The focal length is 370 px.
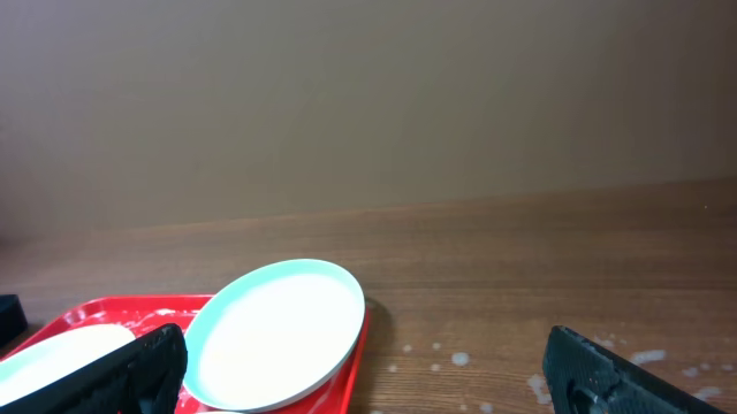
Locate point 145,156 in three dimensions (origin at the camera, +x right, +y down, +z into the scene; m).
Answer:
(-0.409, -0.091, 0.693)

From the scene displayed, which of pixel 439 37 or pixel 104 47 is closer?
pixel 439 37

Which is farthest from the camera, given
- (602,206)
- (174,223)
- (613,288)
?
(174,223)

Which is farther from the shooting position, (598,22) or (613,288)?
(598,22)

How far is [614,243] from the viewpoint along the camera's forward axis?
447 millimetres

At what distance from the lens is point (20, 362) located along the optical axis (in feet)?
1.305

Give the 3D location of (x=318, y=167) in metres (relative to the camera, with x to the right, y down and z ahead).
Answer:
(-0.080, -0.066, 0.640)

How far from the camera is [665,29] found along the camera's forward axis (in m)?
0.471

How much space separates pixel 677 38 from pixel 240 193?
0.694m

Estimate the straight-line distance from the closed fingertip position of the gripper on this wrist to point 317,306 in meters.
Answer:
0.330

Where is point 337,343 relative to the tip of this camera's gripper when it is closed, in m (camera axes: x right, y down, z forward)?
(-0.026, 0.098, 0.264)

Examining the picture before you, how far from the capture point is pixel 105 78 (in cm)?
63.9

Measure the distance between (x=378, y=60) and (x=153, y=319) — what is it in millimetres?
461

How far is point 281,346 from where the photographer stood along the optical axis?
372 millimetres

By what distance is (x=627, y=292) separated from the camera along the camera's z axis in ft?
1.211

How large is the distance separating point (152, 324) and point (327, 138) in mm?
361

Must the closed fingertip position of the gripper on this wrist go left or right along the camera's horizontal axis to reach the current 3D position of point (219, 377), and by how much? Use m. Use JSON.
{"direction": "left", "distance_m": 0.136}

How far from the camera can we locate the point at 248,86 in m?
0.600

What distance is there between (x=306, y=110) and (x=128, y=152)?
0.365 m

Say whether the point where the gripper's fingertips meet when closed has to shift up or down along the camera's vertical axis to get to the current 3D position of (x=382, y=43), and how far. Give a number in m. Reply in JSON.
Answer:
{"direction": "up", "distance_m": 0.269}

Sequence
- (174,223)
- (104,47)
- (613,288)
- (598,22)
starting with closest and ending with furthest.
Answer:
(613,288), (598,22), (104,47), (174,223)

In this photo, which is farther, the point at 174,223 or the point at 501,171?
the point at 174,223

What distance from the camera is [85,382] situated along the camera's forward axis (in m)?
0.063

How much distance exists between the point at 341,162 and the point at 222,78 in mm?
234

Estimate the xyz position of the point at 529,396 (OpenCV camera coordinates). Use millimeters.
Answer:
(127, 147, 287)

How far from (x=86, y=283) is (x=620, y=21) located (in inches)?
33.60

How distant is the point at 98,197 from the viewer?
75.4cm
